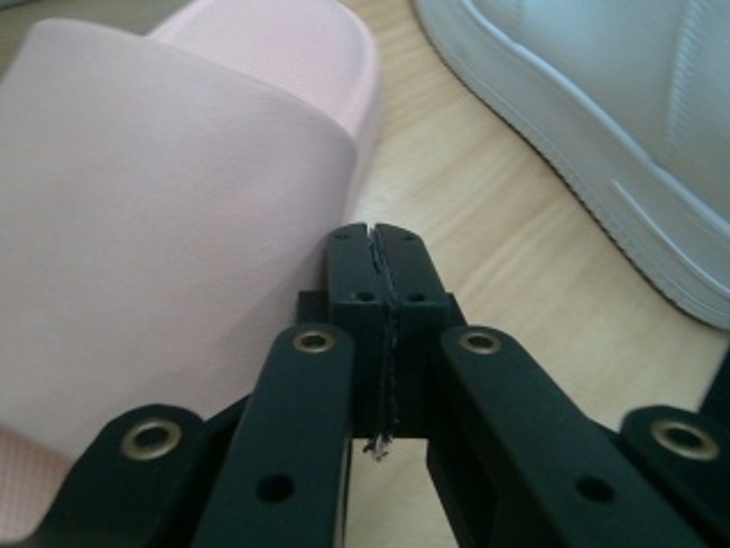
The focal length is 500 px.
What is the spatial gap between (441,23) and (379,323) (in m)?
0.22

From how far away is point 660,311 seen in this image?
0.20 metres

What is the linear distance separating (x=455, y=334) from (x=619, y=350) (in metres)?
0.14

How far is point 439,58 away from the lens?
0.845ft

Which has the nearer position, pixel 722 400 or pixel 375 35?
pixel 722 400

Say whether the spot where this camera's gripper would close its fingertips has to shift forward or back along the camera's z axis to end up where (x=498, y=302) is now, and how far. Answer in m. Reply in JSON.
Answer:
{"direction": "forward", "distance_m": 0.073}

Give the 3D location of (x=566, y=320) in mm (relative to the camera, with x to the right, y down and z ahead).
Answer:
(75, 18, 190)

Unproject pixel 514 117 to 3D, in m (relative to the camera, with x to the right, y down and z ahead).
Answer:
(0.070, -0.073, 0.236)

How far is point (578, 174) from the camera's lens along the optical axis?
0.724 ft

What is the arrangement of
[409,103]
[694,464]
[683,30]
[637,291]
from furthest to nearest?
[409,103], [637,291], [683,30], [694,464]

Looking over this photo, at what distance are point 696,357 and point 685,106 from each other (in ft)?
0.31

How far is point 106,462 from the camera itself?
55 mm

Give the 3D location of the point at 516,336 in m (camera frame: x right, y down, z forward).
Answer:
(0.054, 0.022, 0.180)

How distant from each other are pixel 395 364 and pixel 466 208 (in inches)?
5.25

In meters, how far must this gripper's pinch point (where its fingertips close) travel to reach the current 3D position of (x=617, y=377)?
0.12

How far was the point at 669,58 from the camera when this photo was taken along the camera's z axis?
0.587 feet

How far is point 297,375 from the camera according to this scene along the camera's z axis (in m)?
0.07

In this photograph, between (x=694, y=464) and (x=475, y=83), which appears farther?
(x=475, y=83)

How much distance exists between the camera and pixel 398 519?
0.14 meters

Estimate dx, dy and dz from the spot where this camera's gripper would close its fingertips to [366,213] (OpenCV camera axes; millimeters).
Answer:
(-3, -25, 78)

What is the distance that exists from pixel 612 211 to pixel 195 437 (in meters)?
0.20

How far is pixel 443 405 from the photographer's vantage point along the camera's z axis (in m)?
0.08

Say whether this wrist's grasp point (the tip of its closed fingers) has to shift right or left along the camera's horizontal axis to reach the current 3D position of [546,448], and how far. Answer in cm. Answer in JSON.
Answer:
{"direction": "right", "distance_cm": 1.7}

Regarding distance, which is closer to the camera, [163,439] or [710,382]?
[163,439]

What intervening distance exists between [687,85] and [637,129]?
21 millimetres

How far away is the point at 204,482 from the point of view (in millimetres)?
59

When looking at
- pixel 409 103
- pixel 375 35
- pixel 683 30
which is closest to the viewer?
pixel 683 30
